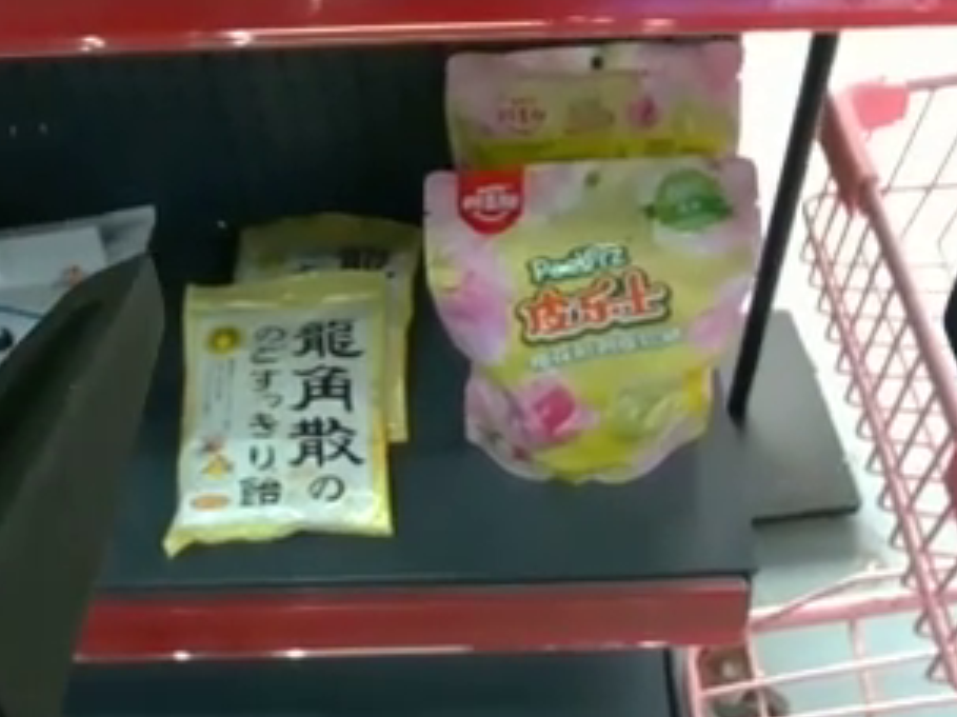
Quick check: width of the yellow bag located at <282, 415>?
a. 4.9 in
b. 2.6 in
a
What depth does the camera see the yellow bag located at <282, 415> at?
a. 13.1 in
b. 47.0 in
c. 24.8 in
c
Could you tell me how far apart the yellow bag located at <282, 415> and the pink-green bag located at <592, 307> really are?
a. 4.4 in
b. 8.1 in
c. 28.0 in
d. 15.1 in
b
